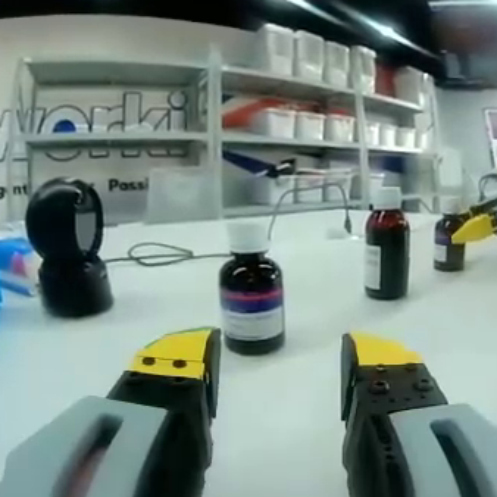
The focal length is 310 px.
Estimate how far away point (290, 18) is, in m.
3.155
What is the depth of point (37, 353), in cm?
16.9
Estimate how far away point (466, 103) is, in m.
3.776
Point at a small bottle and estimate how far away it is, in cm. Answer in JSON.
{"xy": [252, 277], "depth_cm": 20.7}
